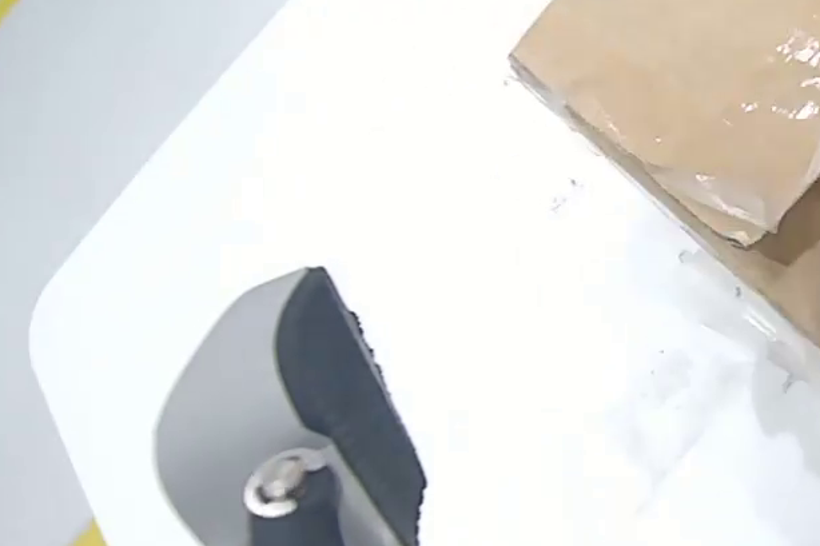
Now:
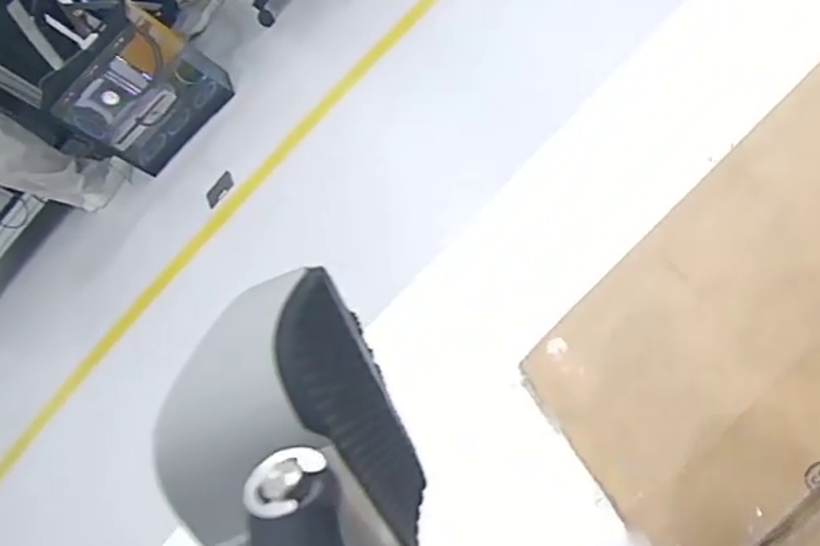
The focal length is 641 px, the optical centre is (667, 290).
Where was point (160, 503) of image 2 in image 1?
[22, 297]
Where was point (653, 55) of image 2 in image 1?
out of view
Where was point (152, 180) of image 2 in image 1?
out of view
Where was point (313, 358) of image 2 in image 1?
on the gripper
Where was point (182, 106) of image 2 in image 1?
out of view
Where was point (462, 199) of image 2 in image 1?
out of view
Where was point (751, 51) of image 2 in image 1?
out of view
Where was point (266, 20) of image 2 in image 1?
out of view
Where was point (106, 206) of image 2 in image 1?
out of view
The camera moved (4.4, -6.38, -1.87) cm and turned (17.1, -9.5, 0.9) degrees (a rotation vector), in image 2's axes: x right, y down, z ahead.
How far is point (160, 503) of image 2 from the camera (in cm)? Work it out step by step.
In image 1: (22, 297)
Lens distortion: too large to triangulate
Depth ≈ 151.4 cm
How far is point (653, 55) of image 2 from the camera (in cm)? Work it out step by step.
In image 1: out of view, so can't triangulate
Depth ≈ 54.9 cm
